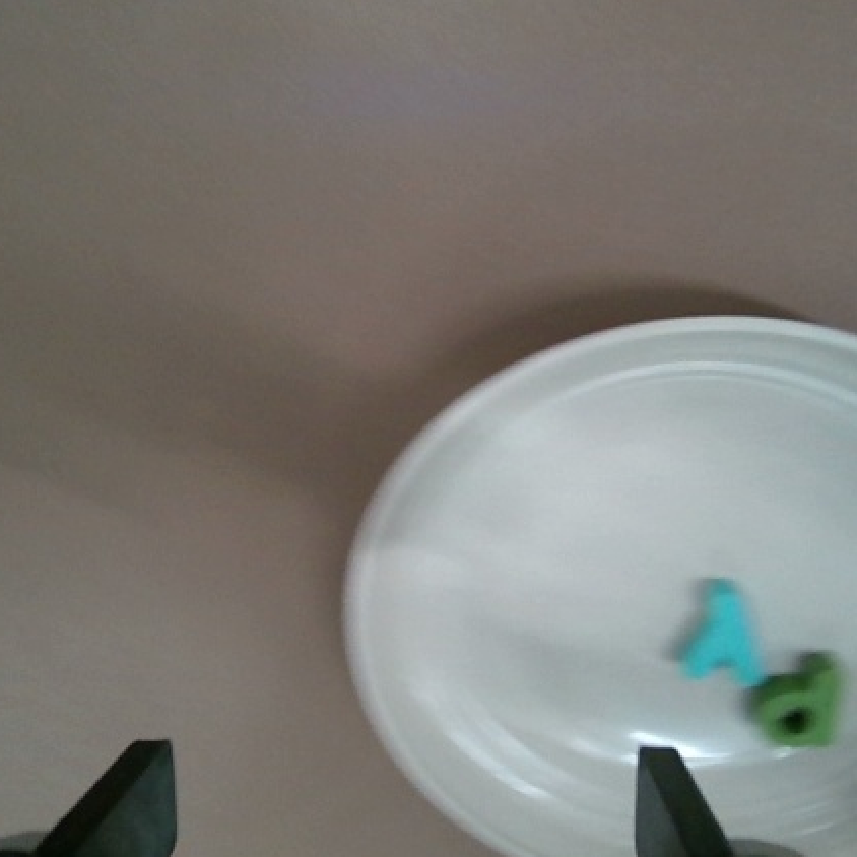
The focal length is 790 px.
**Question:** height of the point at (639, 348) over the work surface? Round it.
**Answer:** 2 cm

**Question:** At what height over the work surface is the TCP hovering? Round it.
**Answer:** 9 cm

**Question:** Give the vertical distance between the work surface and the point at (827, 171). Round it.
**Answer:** 0 cm

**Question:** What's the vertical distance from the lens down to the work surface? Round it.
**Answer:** 21 cm

